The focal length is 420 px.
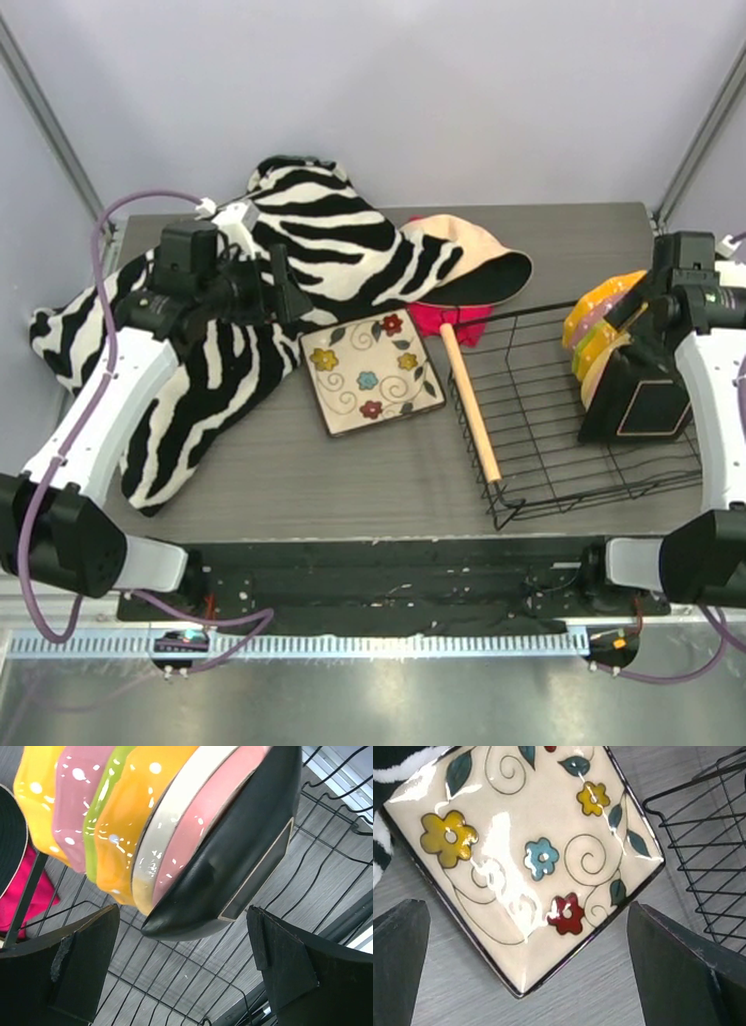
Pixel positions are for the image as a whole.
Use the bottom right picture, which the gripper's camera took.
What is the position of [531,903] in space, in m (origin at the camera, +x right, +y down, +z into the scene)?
(-0.025, 0.015, 0.375)

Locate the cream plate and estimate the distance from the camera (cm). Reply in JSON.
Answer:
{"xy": [525, 839], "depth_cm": 37.0}

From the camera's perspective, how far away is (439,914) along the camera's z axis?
0.361m

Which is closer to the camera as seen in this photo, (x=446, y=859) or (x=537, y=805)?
(x=446, y=859)

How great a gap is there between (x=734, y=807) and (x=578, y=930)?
275 mm

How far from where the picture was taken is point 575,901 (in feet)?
1.295

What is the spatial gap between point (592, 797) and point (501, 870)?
0.380 feet

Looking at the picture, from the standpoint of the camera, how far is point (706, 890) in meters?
0.497

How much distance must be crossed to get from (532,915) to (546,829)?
0.078 meters

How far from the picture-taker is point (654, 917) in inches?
4.86

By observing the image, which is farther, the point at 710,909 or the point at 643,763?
the point at 710,909

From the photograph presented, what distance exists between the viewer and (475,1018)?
0.379 meters

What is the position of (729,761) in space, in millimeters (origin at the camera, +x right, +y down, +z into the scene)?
(210, -155, 520)

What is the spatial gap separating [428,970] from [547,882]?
12.9cm

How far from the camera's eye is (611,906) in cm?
40.9

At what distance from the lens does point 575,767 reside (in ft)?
1.281

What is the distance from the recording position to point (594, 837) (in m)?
0.405

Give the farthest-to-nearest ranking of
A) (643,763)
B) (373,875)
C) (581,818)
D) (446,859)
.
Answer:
(643,763) > (581,818) > (446,859) > (373,875)
